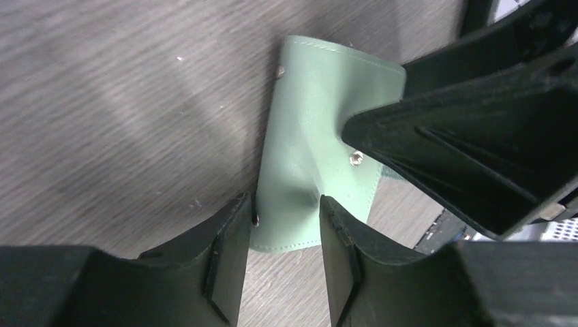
1. Answer this for the image: the point at (304, 171) closer to the camera than the point at (524, 162)? (yes/no)
No.
2. Find the depth of the point at (181, 13). A rough figure will do.
Somewhere near 4 inches.
3. Seen from the camera, which is farther off, the point at (304, 127) or the point at (101, 169)?
The point at (304, 127) is farther.
4. Is the point at (271, 101) farther from the camera than the point at (213, 258), or is it the other way around?
The point at (271, 101) is farther.
